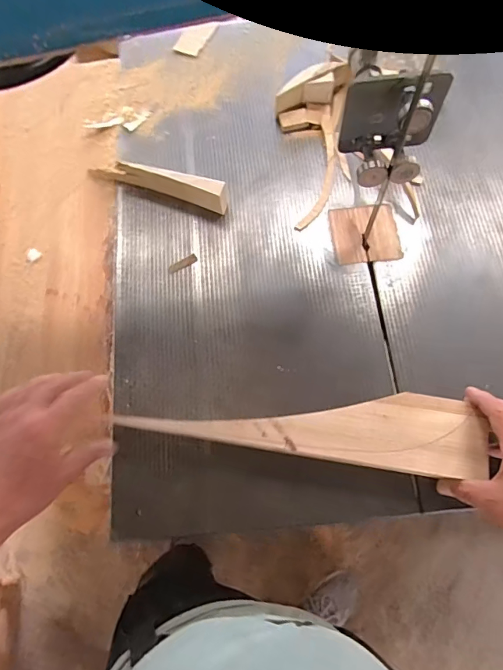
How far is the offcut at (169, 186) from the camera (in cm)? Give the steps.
Edge pixels: (89, 168), (226, 211)
True size: about 19.3 cm
Size in pixels = sqrt((226 - 89)^2 + (211 - 168)^2) = 144 px
Focal length: about 430 px
Distance = focal length * true size / size in pixels = 430 * 19.3 / 144 = 57.6 cm
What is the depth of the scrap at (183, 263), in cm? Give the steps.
Edge pixels: (168, 272), (196, 256)
True size: about 4.1 cm
Size in pixels = sqrt((196 - 168)^2 + (272 - 256)^2) = 32 px
Distance = focal length * true size / size in pixels = 430 * 4.1 / 32 = 55.1 cm
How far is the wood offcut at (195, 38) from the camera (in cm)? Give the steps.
Edge pixels: (211, 23), (187, 56)
True size: about 6.8 cm
Size in pixels = sqrt((211 - 187)^2 + (56 - 23)^2) = 41 px
Distance = focal length * true size / size in pixels = 430 * 6.8 / 41 = 71.3 cm
